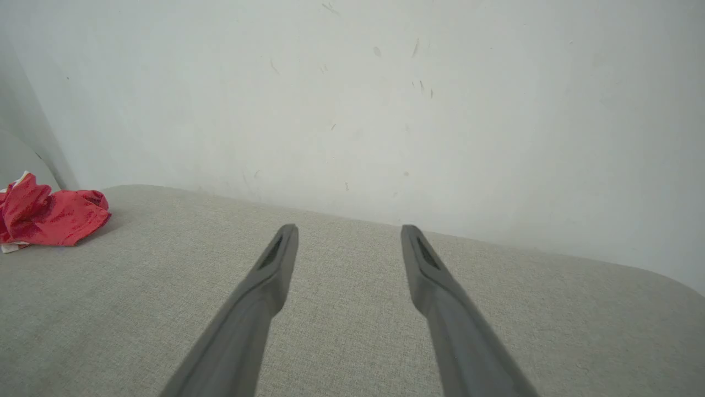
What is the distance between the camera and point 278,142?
59.0 centimetres

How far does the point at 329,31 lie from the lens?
0.46 metres

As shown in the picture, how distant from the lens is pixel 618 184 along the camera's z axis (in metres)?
0.43

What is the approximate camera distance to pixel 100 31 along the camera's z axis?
1.954 ft

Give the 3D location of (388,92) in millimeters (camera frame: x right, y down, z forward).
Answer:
(61, -219, 472)

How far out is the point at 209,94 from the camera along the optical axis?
0.59 metres

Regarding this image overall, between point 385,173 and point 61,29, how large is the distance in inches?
35.04

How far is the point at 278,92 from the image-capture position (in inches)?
21.07

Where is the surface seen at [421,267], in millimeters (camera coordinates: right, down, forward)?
(22, 16, 89)

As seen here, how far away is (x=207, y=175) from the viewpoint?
70.6 cm

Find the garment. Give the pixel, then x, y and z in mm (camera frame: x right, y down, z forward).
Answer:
(50, 215), at (-440, -4, 372)

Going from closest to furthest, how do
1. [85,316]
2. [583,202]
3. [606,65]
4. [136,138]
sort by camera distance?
[85,316]
[606,65]
[583,202]
[136,138]

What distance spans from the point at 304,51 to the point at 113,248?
1.427 ft

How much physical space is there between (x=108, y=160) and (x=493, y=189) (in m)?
1.07

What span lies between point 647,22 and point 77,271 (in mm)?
795

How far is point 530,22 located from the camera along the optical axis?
1.213ft

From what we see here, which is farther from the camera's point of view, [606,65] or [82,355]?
[606,65]

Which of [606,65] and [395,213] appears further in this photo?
[395,213]
